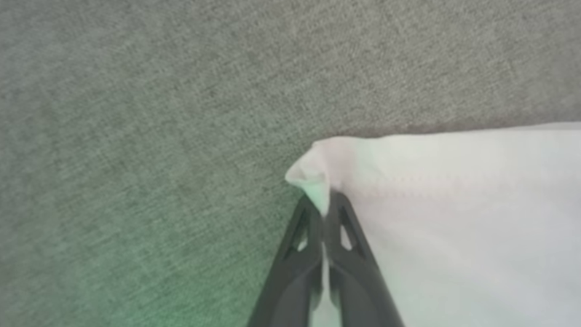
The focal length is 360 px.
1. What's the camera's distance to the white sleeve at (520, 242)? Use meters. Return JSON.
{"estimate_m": 0.098}
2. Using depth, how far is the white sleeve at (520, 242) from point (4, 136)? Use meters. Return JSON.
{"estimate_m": 0.151}
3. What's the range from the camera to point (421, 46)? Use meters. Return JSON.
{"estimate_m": 0.098}
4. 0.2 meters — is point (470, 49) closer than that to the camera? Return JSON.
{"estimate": true}
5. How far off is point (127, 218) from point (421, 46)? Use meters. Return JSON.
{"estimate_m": 0.097}
